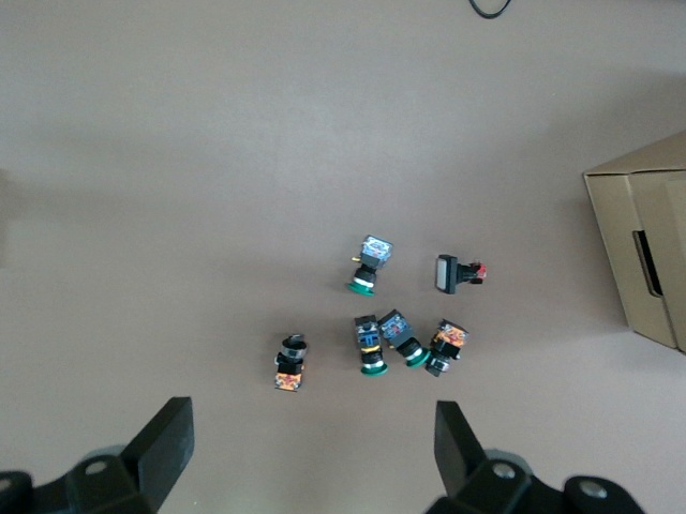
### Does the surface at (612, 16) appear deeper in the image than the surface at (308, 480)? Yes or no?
no

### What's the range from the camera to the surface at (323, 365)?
about 23.6 in

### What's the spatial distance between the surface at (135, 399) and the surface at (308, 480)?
about 11.2 in

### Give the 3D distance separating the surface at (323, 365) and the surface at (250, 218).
about 9.2 in

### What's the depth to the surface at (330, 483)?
about 24.8 in

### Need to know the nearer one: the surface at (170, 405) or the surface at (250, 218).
the surface at (170, 405)

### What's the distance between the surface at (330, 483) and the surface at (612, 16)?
about 30.0 in

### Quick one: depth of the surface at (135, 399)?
about 23.7 in

